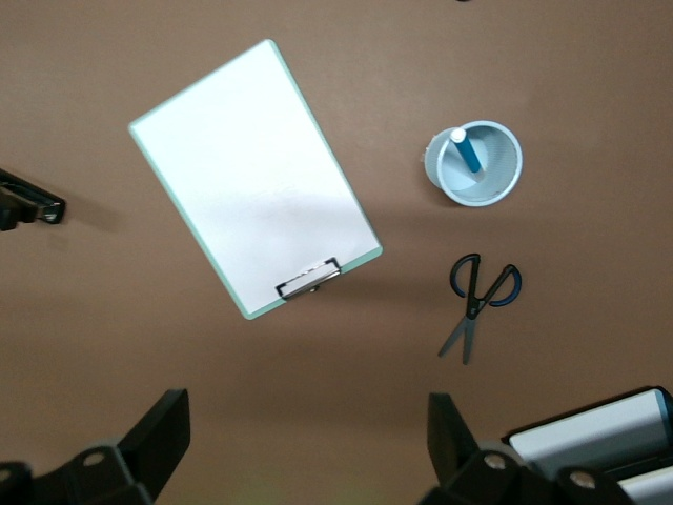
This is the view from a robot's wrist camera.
- depth to the blue marker at (466, 155): 451mm.
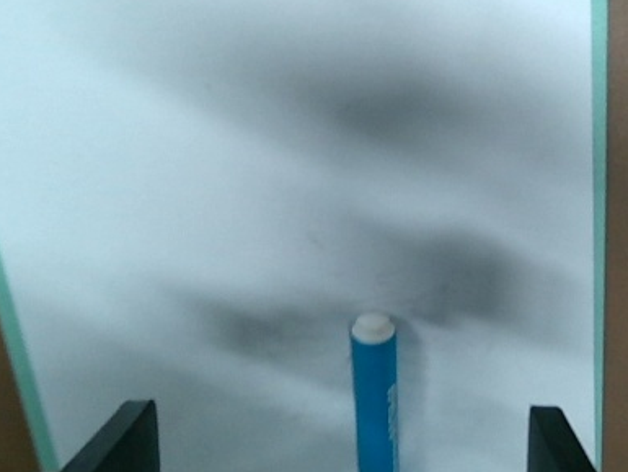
- depth to the blue marker at (374, 446): 231mm.
